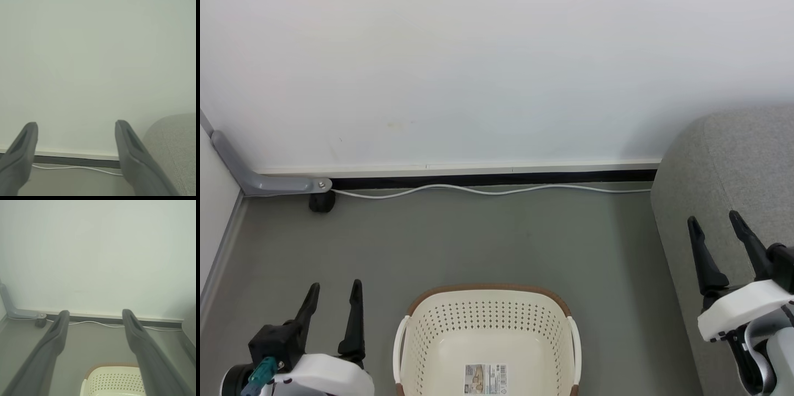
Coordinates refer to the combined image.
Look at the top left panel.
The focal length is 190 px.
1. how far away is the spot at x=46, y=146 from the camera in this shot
31.2 inches
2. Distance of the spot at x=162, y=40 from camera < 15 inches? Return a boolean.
false
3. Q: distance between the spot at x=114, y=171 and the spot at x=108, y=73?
16.5 inches
